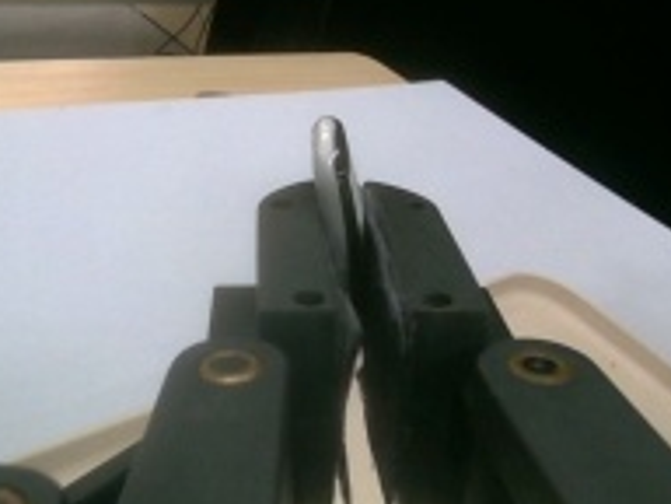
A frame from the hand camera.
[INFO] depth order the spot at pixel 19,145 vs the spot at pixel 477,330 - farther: The spot at pixel 19,145.
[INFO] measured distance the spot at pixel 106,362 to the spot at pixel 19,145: 163 mm.
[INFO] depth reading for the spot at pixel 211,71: 616 mm.
